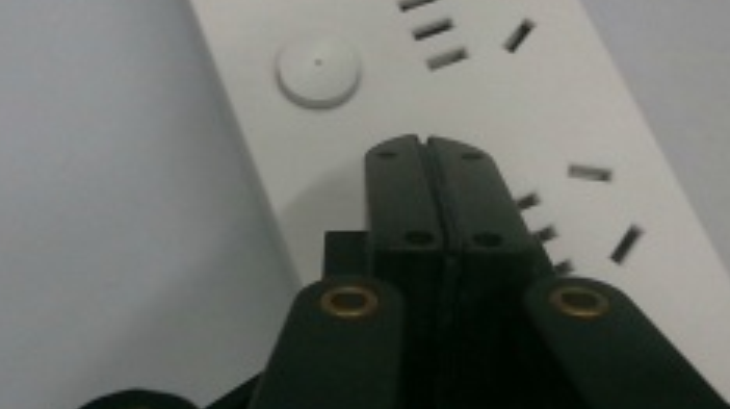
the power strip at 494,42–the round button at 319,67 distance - 3 centimeters.
